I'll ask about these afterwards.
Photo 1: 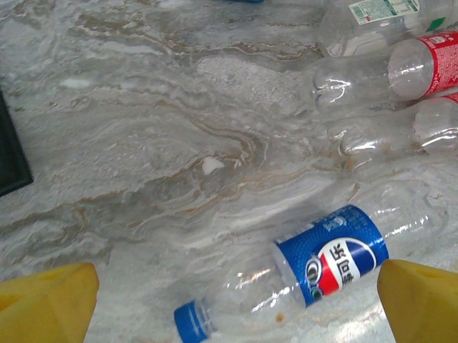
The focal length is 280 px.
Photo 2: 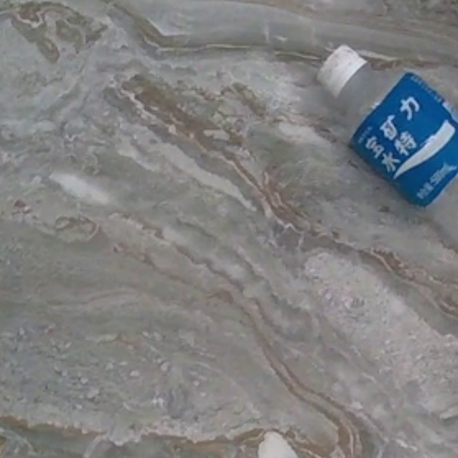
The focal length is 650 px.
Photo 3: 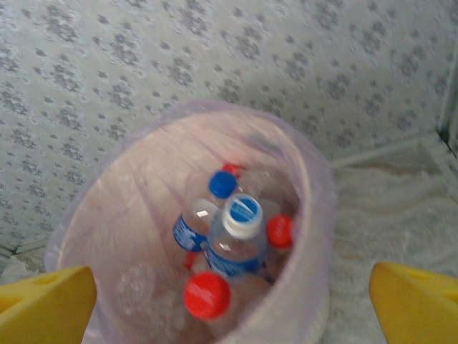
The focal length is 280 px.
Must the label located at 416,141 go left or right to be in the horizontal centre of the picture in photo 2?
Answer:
Left.
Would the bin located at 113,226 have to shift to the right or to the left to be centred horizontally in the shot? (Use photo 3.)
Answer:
Right.
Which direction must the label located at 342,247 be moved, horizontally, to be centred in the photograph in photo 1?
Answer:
Left.
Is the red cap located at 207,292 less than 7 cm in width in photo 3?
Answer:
Yes.
